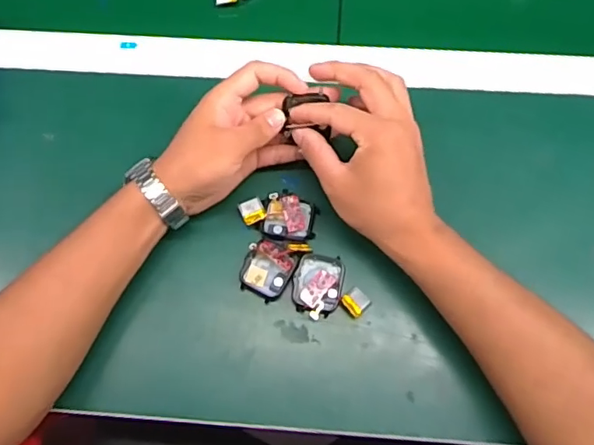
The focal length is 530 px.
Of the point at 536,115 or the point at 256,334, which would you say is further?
the point at 536,115

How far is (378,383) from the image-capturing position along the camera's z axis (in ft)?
1.331

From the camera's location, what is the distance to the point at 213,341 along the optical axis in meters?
0.415

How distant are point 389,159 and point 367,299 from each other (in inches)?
4.67

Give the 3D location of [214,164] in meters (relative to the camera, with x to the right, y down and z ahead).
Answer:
(-0.060, -0.042, 0.383)

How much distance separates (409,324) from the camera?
1.380ft

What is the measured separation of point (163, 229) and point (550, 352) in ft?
0.920

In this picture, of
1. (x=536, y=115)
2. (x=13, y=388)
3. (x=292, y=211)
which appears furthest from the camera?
(x=536, y=115)

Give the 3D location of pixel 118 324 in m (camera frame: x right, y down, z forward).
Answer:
(-0.138, 0.079, 0.404)

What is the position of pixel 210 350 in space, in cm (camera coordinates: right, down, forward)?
(-6.8, 10.1, 41.3)

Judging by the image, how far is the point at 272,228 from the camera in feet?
1.426

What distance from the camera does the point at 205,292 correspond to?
16.47 inches

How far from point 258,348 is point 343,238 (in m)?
0.113

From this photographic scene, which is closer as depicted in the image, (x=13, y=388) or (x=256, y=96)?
(x=13, y=388)

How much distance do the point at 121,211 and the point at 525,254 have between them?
12.71 inches

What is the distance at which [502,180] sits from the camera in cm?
46.5

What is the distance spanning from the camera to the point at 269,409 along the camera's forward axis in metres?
0.406

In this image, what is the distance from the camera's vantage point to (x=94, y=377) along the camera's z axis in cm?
39.4

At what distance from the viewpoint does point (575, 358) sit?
34.9 cm

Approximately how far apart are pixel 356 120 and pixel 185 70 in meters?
0.210

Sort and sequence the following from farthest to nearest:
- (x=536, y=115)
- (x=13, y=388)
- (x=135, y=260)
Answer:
(x=536, y=115) → (x=135, y=260) → (x=13, y=388)

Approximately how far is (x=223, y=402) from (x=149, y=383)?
5.9 cm
